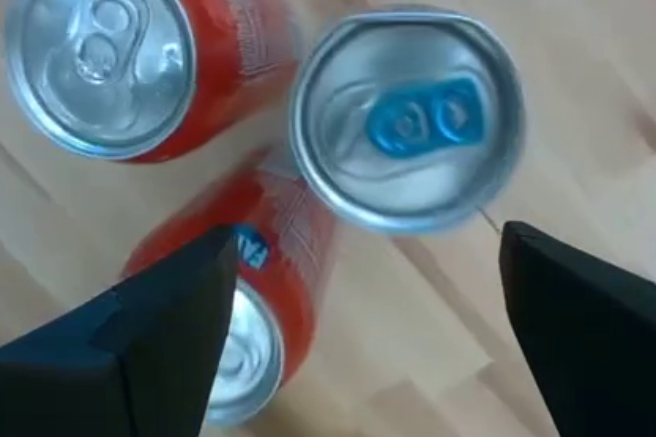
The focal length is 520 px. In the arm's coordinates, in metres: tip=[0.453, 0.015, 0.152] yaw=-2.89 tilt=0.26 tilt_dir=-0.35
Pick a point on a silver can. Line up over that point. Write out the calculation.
Silver can: at (409, 117)
Going straight down, the gripper lands at: (386, 231)
Gap right in the image ≈ 0.004 m
Gap up in the image ≈ 0.028 m
Image right, in the arm's axes = (cos(yaw), sin(yaw)) = (cos(-2.89), sin(-2.89)) = (-0.969, -0.249)
Image up, in the arm's axes = (-sin(yaw), cos(yaw)) = (0.249, -0.969)
Move = gap right · image right + gap up · image up = 0.004 · (-0.969, -0.249) + 0.028 · (0.249, -0.969) = (0.003, -0.028) m
New position = tip + move = (0.453, 0.015) + (0.003, -0.028) = (0.456, -0.013) m
Distance to move = √(0.003² + (-0.028)²) = 0.028 m
Lined up to begin with (within 0.02 m)? 0.028 ≥ 0.02, so no
